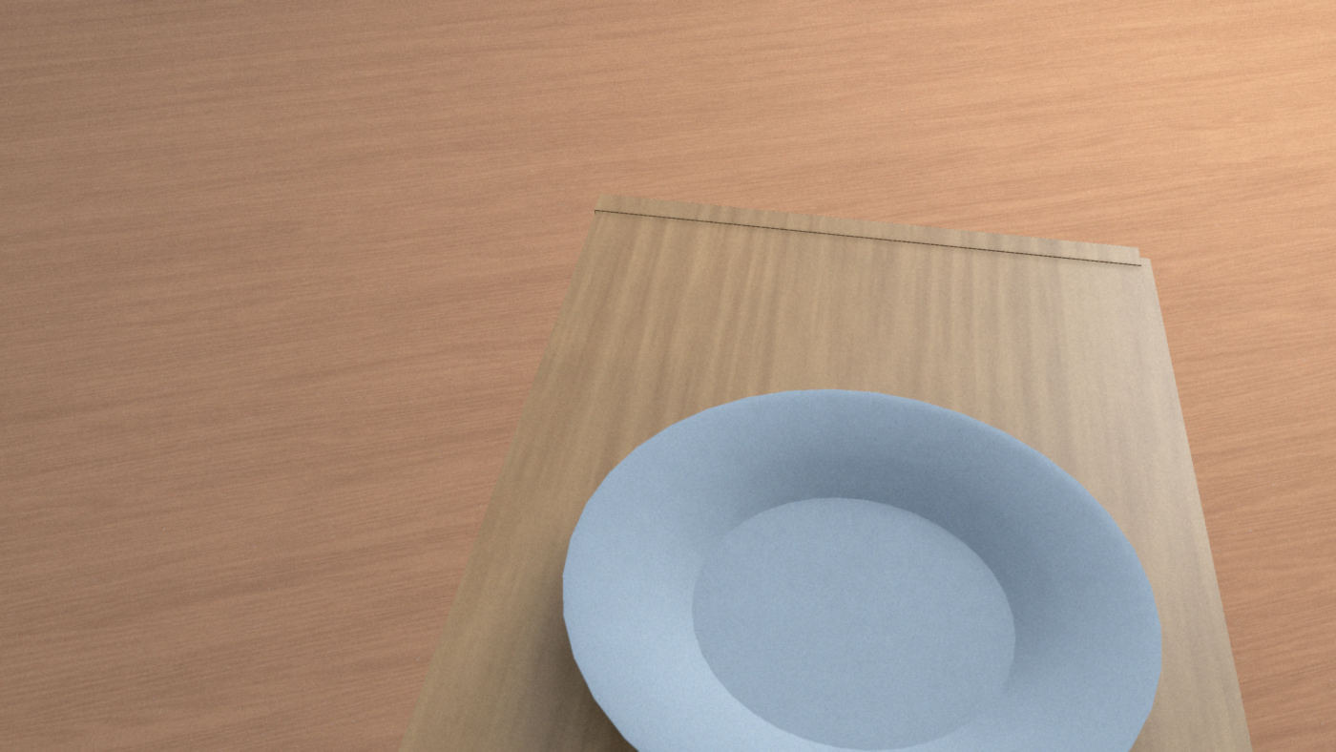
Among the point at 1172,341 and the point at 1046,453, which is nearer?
the point at 1046,453

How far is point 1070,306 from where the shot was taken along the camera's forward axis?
1.435 feet

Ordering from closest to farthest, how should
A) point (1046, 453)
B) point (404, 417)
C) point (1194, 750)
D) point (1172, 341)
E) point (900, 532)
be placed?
point (1194, 750) → point (900, 532) → point (1046, 453) → point (404, 417) → point (1172, 341)

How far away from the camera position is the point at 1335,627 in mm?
974

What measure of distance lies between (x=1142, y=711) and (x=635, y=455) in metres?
0.141

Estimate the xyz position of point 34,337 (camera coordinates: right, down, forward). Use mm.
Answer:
(-578, -35, 1209)

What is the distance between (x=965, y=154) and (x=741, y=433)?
1.190 m

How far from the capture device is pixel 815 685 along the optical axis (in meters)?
0.314

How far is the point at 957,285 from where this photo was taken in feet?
1.462

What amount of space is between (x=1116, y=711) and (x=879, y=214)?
112.4 centimetres

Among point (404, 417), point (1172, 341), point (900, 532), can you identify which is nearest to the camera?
point (900, 532)

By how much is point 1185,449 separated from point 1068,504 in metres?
0.061

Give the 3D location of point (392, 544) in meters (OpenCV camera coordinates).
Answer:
(-0.212, 0.130, 1.022)

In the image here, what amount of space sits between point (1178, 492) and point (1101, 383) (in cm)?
4.8

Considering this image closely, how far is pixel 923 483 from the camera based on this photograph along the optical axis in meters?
0.361

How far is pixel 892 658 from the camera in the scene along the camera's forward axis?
0.321 m

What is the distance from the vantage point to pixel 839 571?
1.122 ft

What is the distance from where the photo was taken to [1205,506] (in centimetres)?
106.8

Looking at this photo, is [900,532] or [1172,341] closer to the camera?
[900,532]

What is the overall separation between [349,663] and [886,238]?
61.2 centimetres

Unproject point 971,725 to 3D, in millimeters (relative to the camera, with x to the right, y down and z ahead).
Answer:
(70, 81, 306)

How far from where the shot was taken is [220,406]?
1141 mm

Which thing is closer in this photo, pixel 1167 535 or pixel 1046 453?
pixel 1167 535
